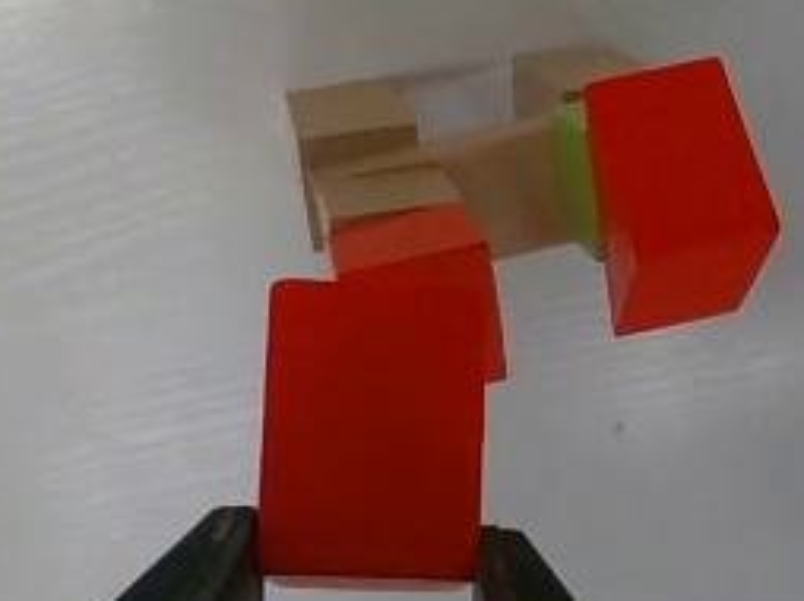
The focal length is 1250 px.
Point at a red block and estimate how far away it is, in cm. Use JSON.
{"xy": [691, 226], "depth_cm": 20.5}
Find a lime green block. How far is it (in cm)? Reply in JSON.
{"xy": [574, 137], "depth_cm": 22.5}
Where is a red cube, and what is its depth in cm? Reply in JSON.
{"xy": [438, 241], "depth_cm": 20.1}
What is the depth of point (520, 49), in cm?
29.7
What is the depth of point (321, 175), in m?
0.246
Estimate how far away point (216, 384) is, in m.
0.321
